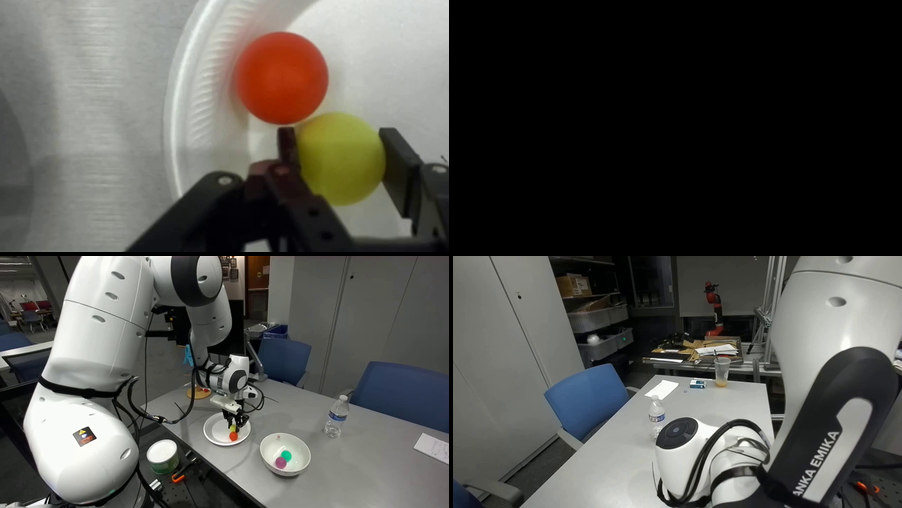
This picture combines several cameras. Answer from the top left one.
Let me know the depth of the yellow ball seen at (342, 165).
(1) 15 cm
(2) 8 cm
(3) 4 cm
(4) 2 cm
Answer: 1
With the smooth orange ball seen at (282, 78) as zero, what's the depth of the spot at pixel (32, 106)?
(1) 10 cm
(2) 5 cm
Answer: 2
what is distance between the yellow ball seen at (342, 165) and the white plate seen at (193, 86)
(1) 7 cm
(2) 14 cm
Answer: 1
